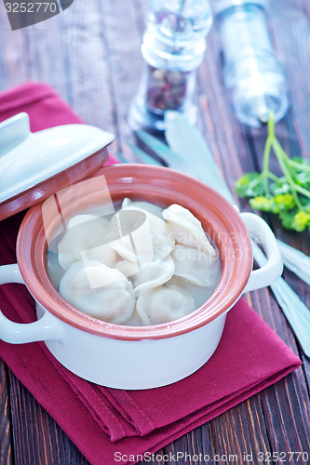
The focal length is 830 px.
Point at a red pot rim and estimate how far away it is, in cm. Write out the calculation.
Position in the image: (156, 193)
Endpoints: (17, 255), (248, 238)
Size in the image = sqrt((248 - 17)^2 + (255 - 238)^2) = 232 px
True size ≈ 12.7 cm
Depth = focal length * true size / size in the image = 830 * 12.7 / 232 = 45.4 cm
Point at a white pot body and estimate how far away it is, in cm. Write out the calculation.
Position in the image: (131, 353)
Endpoints: (49, 350), (209, 355)
Size in the image = sqrt((209 - 49)^2 + (355 - 350)^2) = 160 px
True size ≈ 8.5 cm
Depth = focal length * true size / size in the image = 830 * 8.5 / 160 = 44.1 cm
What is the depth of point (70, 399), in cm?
44.9
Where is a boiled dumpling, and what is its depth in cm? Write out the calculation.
Position in the image: (99, 291)
Endpoints: (64, 273), (133, 310)
Size in the image = sqrt((133 - 64)^2 + (310 - 273)^2) = 78 px
True size ≈ 4.1 cm
Depth = focal length * true size / size in the image = 830 * 4.1 / 78 = 43.6 cm
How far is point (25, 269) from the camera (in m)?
0.433
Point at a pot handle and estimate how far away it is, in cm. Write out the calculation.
Position in the image: (268, 249)
Endpoints: (257, 215), (267, 285)
Size in the image = sqrt((267 - 257)^2 + (285 - 215)^2) = 71 px
True size ≈ 3.9 cm
Depth = focal length * true size / size in the image = 830 * 3.9 / 71 = 45.6 cm
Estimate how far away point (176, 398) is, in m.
0.452
